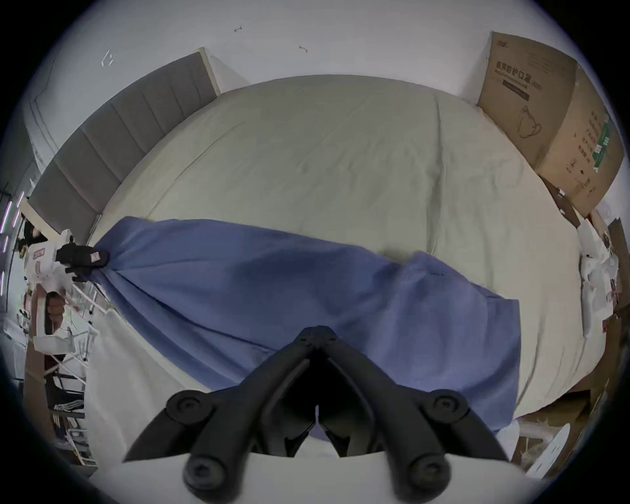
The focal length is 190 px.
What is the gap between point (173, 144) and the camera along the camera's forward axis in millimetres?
436

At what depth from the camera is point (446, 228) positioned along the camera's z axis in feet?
0.618

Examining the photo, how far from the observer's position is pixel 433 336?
0.137 metres

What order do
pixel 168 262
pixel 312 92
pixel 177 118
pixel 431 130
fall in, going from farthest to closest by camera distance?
pixel 177 118
pixel 312 92
pixel 431 130
pixel 168 262

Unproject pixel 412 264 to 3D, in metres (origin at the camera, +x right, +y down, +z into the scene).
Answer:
(0.096, 0.012, 0.167)

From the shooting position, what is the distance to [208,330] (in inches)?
6.70

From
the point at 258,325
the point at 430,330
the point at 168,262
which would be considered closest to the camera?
the point at 430,330

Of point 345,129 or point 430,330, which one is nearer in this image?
point 430,330

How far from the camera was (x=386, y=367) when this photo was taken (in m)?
0.133

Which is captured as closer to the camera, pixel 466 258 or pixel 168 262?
pixel 466 258

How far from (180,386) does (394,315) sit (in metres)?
0.244

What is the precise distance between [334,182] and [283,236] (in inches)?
4.14

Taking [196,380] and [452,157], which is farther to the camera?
[452,157]

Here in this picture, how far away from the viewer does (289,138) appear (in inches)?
12.19

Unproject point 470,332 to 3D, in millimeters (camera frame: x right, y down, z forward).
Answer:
(153, 79, 131)

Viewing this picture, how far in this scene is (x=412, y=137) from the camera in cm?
28.4

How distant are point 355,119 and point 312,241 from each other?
0.317 meters

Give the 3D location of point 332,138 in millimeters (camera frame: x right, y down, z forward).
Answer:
(32, -205, 295)

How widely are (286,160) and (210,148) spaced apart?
0.229 m

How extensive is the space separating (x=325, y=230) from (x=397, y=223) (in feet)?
0.271

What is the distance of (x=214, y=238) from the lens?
217 mm

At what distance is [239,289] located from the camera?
18.6 centimetres

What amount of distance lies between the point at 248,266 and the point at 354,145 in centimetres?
25.4
